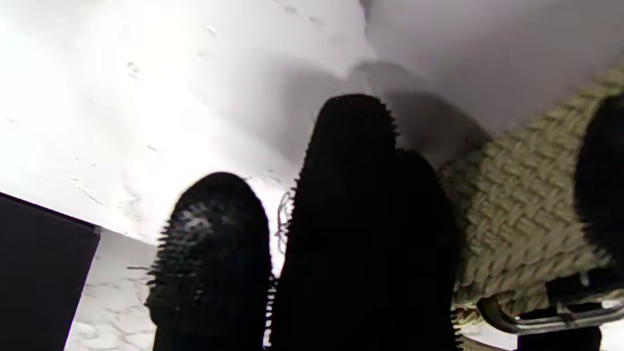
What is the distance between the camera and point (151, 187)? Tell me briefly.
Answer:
The range from the camera to point (151, 187) is 15.7 cm.
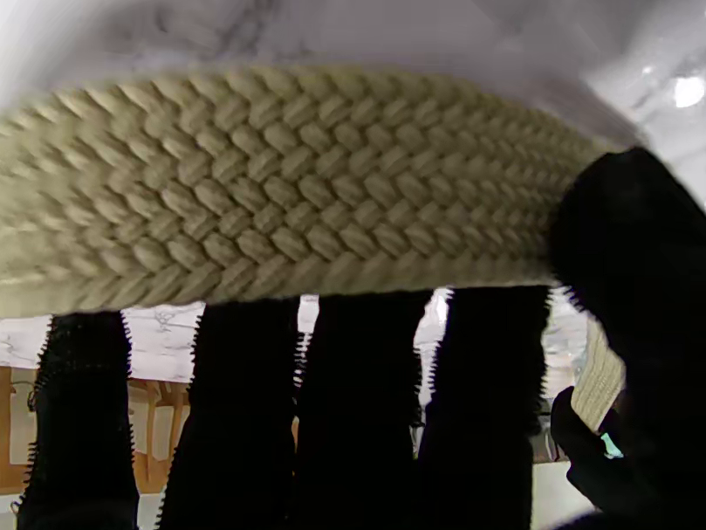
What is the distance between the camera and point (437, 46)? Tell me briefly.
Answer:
The range from the camera to point (437, 46) is 9.9 cm.
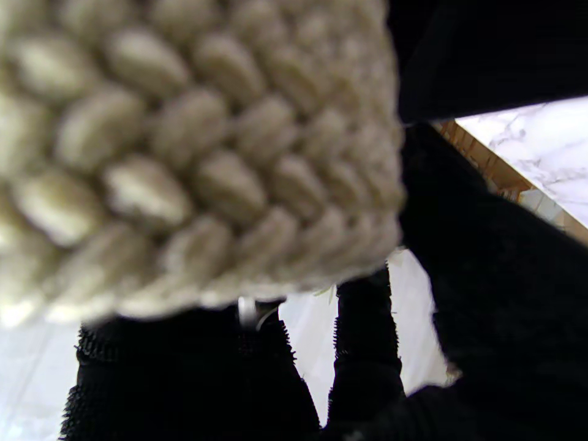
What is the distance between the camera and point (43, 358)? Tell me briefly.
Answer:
The range from the camera to point (43, 358) is 33.5 cm.
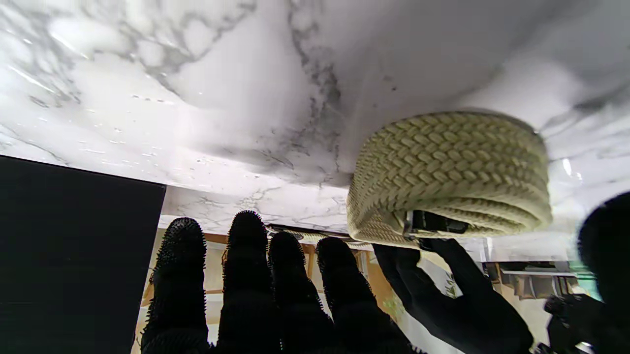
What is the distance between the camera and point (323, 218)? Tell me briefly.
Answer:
The range from the camera to point (323, 218) is 31.0 cm.
